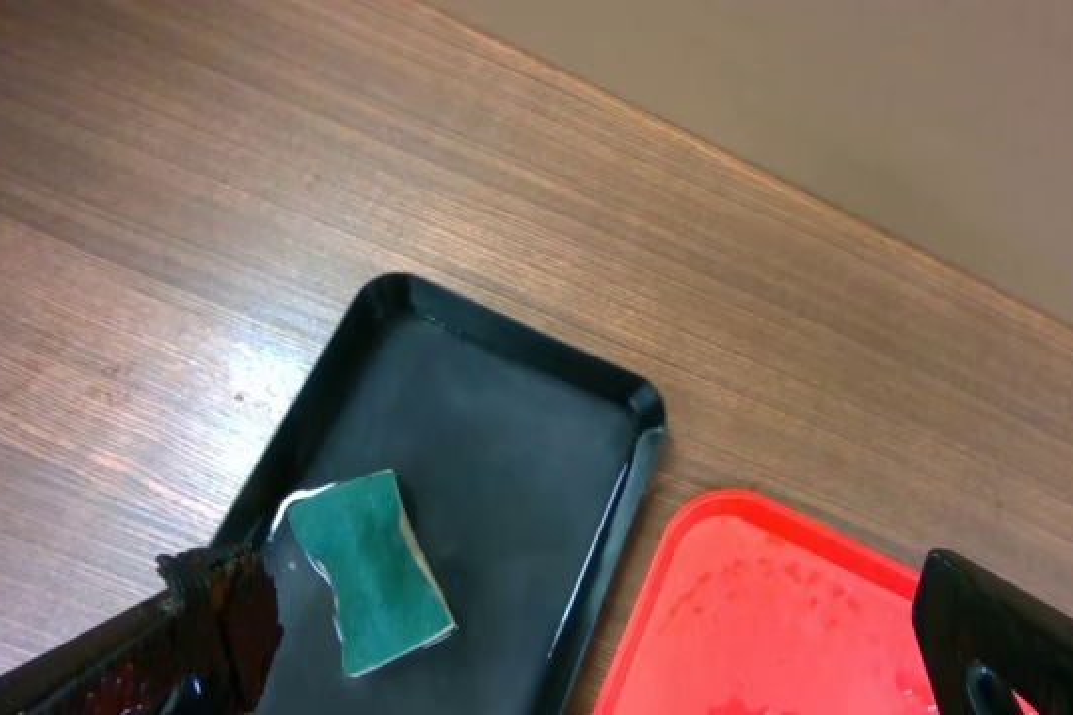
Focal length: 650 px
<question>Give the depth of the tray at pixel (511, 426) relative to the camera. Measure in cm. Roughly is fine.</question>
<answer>The tray at pixel (511, 426) sits about 38 centimetres away.</answer>
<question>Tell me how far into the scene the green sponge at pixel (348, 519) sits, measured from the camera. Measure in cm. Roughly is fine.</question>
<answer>Close to 32 centimetres.</answer>
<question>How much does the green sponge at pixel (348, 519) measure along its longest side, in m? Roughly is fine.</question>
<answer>It measures roughly 0.09 metres.</answer>
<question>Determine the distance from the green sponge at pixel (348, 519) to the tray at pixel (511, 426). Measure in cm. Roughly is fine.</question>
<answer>Straight line: 10 centimetres.</answer>
